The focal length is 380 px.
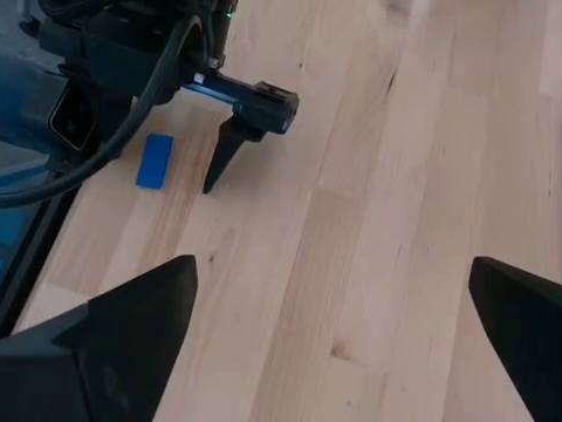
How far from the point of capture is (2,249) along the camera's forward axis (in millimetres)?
314

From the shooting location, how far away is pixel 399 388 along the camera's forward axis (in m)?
0.29

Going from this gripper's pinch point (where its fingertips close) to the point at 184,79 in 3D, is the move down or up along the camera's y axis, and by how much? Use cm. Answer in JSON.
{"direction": "up", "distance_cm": 10.7}

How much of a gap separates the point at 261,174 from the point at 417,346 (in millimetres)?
191

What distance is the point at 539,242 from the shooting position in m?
0.32

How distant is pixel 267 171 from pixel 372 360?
178 mm

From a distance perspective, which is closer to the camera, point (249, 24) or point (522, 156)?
point (522, 156)

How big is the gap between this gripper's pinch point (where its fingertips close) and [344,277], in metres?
0.21

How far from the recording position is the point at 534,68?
373mm

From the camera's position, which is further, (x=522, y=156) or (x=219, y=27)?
(x=522, y=156)

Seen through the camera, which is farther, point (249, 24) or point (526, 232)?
point (249, 24)

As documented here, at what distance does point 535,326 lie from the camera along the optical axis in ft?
0.26

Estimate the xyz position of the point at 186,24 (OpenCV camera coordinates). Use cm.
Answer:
(-5.4, -10.8, 22.0)

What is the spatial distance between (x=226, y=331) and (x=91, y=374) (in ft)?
0.79

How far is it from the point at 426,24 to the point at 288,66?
154 mm

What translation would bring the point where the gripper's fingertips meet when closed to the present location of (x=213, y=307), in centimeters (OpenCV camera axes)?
(-6.7, 5.8, 19.2)

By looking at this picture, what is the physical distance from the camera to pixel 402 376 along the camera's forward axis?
0.952ft

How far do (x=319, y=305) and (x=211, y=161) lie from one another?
0.14m

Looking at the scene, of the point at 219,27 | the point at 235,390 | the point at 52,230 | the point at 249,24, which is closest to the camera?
the point at 219,27

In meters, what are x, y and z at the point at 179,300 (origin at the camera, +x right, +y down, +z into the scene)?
(-0.025, 0.023, 0.097)

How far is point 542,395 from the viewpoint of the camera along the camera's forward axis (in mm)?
77

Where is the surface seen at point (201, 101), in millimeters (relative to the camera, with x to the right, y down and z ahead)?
(-72, -101, 353)

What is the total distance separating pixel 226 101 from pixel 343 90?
0.14 m

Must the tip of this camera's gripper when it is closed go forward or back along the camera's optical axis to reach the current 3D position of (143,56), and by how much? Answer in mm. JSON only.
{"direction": "forward", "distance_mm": 125}

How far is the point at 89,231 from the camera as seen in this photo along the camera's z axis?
316 mm

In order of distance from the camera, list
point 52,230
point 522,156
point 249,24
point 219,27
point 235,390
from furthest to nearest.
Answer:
point 249,24 → point 522,156 → point 52,230 → point 235,390 → point 219,27

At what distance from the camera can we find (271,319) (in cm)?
29.9
